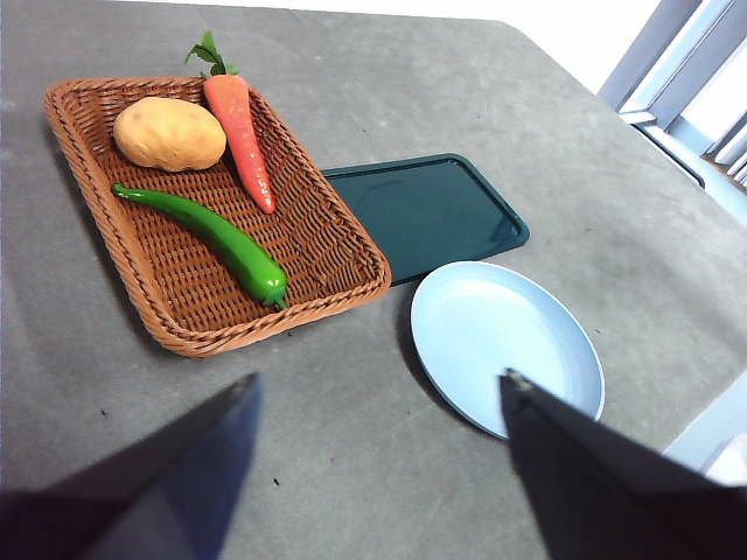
Operator: Relative to the gripper, where exactly is the carrot: left/right, above/below, ahead/behind, in mm?
Robot: 128 mm to the left, 37 mm up, 397 mm forward
Operator: Which is closer to the end-of-arm tool, the blue plate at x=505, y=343 or the brown wicker basket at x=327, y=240?
Robot: The brown wicker basket
Operator: Question for the scene: gripper goes 700 mm ahead in its facing direction — is the pepper still beyond it?
Robot: No
Operator: The pepper: left or right of the hand?
Robot: Left
